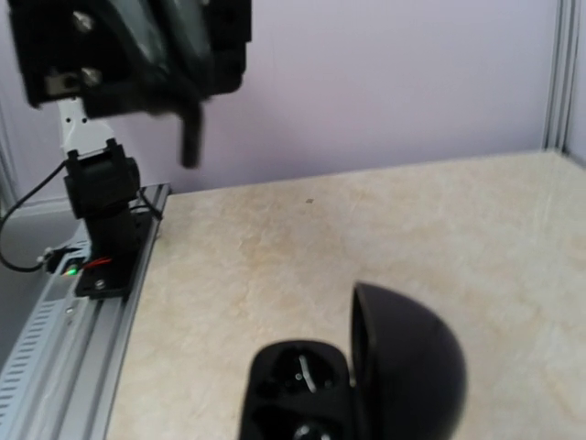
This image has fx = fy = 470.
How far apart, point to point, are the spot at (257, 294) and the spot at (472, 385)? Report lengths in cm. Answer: 24.2 centimeters.
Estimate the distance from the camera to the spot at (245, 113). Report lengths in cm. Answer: 76.1 centimeters.
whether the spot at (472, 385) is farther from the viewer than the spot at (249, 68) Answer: No.
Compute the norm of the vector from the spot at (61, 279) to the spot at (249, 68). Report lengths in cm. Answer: 42.4 centimeters.
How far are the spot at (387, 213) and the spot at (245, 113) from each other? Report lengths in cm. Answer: 29.2 centimeters.
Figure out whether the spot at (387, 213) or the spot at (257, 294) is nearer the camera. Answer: The spot at (257, 294).
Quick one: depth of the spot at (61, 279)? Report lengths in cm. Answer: 55.9 centimeters.
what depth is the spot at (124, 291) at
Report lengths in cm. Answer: 51.8 centimeters.
